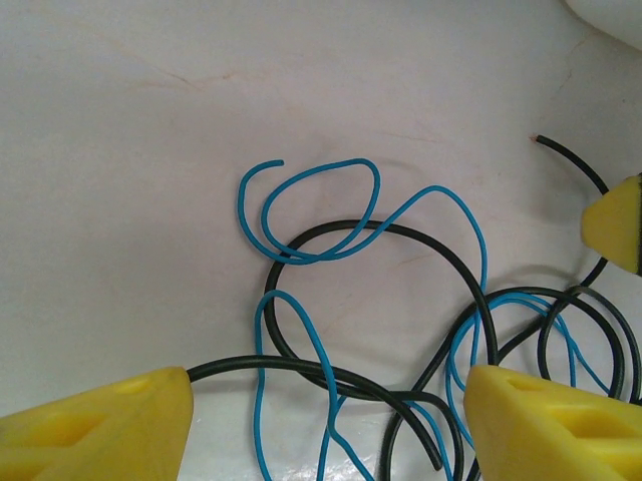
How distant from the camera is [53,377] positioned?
0.101 meters

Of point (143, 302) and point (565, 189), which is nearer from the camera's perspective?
point (143, 302)

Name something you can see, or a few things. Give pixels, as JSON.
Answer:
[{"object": "cables", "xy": [351, 222]}]

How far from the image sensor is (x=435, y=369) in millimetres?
144

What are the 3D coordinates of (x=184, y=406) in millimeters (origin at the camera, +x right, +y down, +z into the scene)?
(-32, 39, 91)

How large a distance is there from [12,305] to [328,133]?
0.338ft

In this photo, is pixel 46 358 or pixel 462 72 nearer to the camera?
pixel 46 358

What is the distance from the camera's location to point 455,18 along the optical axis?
0.162m

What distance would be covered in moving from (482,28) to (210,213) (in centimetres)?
14.0

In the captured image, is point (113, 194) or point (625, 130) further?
point (625, 130)

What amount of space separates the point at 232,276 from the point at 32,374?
0.056m

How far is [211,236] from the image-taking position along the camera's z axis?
11.8cm

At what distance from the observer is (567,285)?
0.182 meters

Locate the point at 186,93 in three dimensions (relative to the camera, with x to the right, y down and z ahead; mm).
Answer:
(-41, -44, 117)

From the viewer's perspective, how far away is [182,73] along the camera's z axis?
117 millimetres

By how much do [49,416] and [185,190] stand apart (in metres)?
0.066

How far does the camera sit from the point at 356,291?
5.40 inches

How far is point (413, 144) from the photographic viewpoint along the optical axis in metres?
0.150
